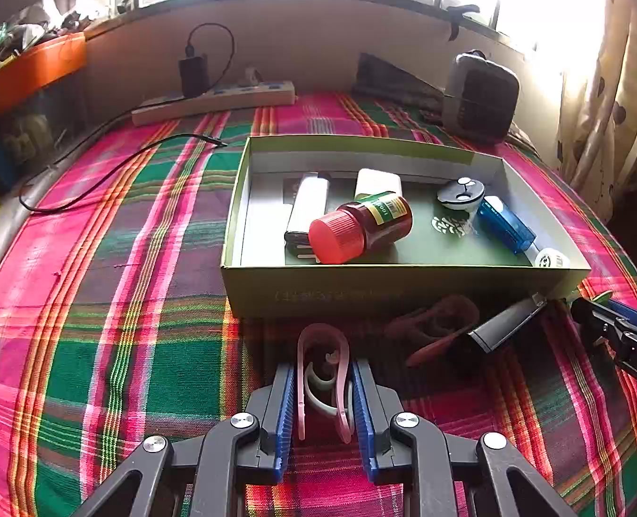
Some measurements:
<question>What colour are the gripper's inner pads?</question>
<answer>Blue</answer>
<question>What's the distance from my viewpoint to the round dark fob at (461, 193) in m?</question>
<answer>~0.207m</answer>
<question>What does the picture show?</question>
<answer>A gripper is positioned around a pink clip on a plaid cloth, in front of an open box holding a bottle and other small items.</answer>
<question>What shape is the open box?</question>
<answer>The open box is rectangular and shallow.</answer>
